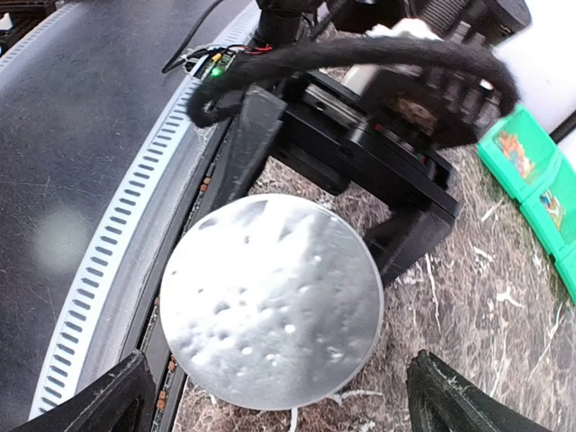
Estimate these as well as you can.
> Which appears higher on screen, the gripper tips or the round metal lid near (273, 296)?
The round metal lid near (273, 296) is higher in the photo.
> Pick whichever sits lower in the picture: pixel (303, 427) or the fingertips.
Pixel (303, 427) is lower in the picture.
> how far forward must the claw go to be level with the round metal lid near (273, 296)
Close to 2.0 cm.
